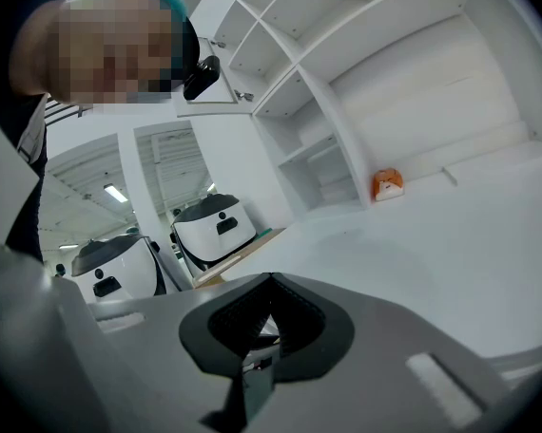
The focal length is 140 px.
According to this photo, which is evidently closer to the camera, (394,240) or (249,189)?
(394,240)

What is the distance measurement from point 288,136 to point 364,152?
337 millimetres

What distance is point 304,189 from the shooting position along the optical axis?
1.986 ft

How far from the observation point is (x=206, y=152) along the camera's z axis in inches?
58.77

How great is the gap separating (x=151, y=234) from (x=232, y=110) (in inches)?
56.90

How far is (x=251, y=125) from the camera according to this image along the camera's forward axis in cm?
84.8

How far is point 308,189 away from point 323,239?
35.3cm

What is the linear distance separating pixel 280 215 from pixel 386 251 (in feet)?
2.616

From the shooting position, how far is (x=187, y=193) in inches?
186.10

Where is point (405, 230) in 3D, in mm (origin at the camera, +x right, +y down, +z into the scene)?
(228, 28, 191)

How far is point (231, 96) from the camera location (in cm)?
45.8

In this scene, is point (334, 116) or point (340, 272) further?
point (334, 116)

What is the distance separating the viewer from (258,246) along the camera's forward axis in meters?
0.768

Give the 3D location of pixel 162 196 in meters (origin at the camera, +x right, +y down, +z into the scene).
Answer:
(-3.476, -0.600, 3.963)

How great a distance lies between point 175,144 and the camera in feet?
7.065

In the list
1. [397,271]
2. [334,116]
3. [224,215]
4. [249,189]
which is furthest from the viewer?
[249,189]

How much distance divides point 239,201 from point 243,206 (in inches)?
8.20

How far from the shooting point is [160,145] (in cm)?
195.0

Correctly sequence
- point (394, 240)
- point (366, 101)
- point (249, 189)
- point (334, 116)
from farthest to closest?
1. point (249, 189)
2. point (366, 101)
3. point (334, 116)
4. point (394, 240)

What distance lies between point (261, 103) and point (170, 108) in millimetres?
1882

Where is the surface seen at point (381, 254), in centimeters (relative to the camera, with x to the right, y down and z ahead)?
(16.2, 5.9, 17.8)

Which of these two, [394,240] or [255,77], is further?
[255,77]

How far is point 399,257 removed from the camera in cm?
15.1
